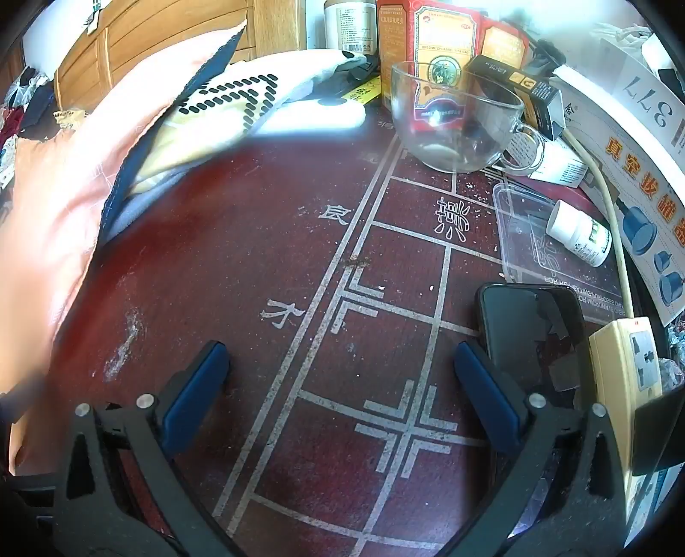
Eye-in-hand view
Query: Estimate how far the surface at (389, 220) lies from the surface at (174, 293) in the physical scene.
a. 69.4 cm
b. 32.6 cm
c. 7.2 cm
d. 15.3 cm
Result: d.
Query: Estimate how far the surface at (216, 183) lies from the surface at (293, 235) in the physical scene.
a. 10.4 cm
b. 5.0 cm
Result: a.
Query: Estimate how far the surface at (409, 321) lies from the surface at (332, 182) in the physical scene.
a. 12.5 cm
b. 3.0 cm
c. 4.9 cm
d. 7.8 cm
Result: a.
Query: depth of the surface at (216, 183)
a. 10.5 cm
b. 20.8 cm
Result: b.
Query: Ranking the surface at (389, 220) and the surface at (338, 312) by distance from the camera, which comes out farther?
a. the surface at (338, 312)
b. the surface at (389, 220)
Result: b.
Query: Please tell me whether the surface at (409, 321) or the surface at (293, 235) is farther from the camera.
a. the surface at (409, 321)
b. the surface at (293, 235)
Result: b.
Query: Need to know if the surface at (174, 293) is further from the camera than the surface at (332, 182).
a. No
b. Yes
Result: a.
